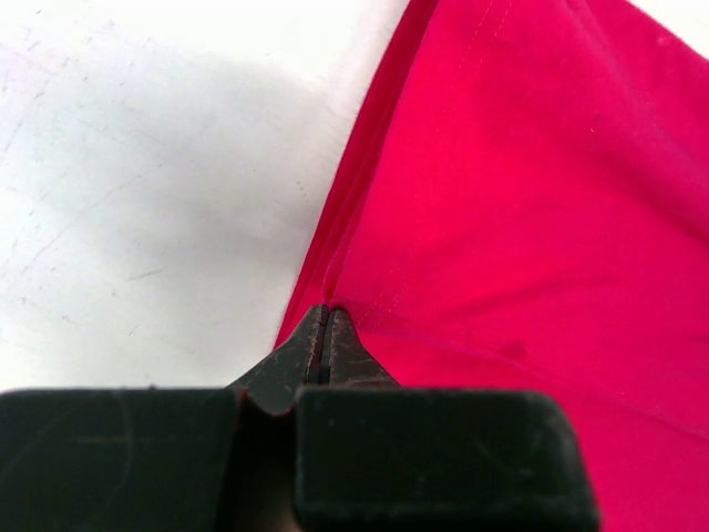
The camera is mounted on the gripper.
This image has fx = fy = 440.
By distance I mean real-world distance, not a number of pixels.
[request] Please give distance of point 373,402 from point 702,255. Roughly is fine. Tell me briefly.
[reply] Around 7 in, point to point.
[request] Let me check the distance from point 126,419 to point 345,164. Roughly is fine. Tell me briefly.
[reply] approx 6 in
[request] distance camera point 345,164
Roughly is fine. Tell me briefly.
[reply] Maybe 7 in.
